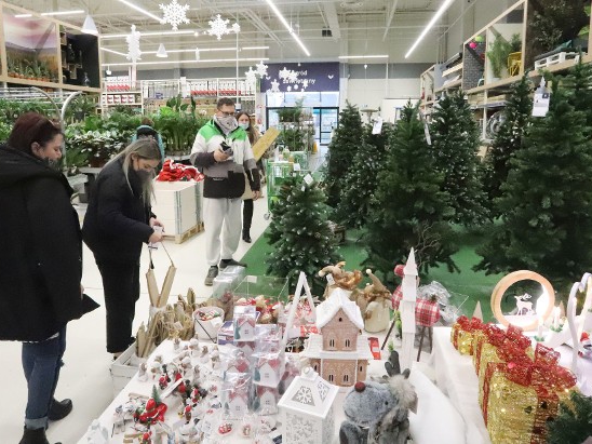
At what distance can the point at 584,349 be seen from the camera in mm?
1857

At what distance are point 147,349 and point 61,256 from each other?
74cm

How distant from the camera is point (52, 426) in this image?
2393 millimetres

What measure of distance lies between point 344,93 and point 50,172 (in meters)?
21.5

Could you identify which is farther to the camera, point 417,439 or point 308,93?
point 308,93

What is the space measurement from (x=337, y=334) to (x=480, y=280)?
130 inches

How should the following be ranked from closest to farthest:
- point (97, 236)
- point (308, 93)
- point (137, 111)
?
point (97, 236)
point (137, 111)
point (308, 93)

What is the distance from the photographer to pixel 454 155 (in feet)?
18.8

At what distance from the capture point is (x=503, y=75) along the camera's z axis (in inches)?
308

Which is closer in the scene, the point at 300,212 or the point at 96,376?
the point at 96,376

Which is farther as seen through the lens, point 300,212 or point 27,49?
point 27,49

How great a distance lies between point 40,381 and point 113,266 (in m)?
0.68

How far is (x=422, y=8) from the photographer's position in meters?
18.3

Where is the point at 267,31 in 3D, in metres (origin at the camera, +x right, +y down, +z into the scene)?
(-1.06, -7.03, 18.34)

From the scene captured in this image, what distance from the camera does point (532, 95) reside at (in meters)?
5.94

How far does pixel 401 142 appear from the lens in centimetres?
392

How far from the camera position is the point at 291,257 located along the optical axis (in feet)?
12.7

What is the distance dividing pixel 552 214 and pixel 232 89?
51.2ft

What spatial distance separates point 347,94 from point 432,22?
997 centimetres

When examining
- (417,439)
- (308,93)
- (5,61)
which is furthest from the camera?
(308,93)

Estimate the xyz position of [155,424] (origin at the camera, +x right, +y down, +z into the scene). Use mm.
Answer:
(-485, 695, 1698)

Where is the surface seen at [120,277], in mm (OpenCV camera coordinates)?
(-929, 292, 2609)

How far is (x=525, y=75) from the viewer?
586 cm
